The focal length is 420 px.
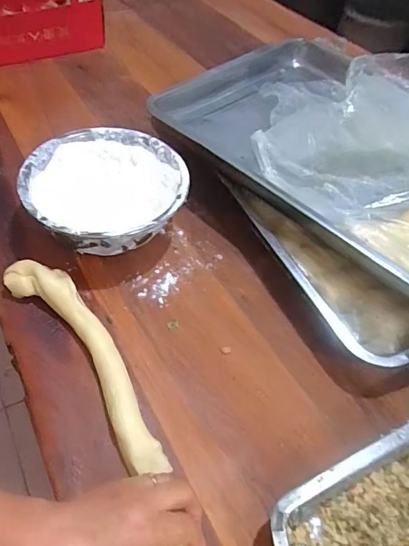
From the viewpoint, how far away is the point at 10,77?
2.806 feet

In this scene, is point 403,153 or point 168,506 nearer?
point 168,506

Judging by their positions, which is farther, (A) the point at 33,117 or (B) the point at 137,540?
(A) the point at 33,117

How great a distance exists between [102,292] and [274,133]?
0.336m

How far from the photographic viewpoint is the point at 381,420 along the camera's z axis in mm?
487

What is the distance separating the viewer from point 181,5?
1110mm

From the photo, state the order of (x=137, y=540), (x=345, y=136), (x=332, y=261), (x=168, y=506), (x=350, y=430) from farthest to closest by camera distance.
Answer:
1. (x=345, y=136)
2. (x=332, y=261)
3. (x=350, y=430)
4. (x=168, y=506)
5. (x=137, y=540)

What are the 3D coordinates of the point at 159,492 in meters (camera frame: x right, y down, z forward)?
(-0.041, 0.178, 0.342)

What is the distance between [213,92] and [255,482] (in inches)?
24.41

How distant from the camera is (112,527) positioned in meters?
0.306

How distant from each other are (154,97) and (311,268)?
0.389 metres

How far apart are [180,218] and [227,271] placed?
4.53 inches

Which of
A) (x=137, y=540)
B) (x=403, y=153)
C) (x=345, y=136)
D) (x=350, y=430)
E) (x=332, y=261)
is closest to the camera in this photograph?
(x=137, y=540)

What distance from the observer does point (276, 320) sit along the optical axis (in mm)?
554

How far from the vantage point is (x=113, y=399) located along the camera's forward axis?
426 mm

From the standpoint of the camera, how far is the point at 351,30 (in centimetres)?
192.0

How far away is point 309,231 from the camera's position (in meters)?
0.579

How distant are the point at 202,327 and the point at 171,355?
0.055 m

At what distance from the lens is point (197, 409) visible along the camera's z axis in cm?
46.3

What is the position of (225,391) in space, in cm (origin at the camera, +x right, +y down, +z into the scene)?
(1.5, 13.1, 48.0)

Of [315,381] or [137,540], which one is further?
[315,381]

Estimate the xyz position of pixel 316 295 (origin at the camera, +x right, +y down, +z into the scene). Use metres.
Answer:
(0.120, 0.026, 0.536)

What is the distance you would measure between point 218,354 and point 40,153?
0.373 meters
